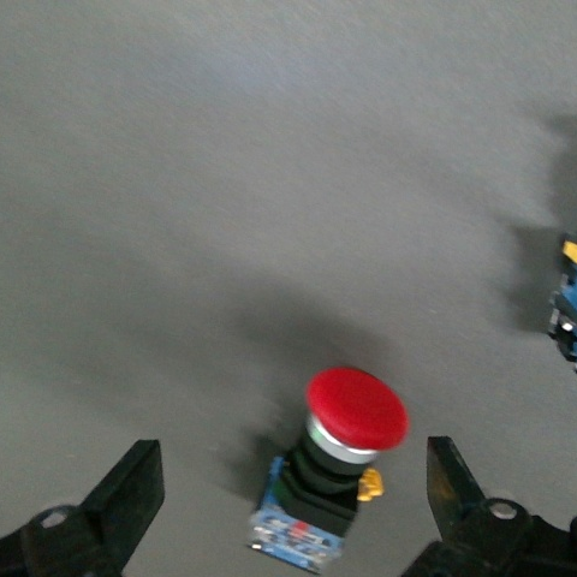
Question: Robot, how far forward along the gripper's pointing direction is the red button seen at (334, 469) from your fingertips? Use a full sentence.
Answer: The along-axis distance from the fingertips to the red button seen at (334, 469) works out to 0.3 inches.

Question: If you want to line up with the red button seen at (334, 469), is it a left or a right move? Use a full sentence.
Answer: From the hand's current position, the red button seen at (334, 469) is to the right.

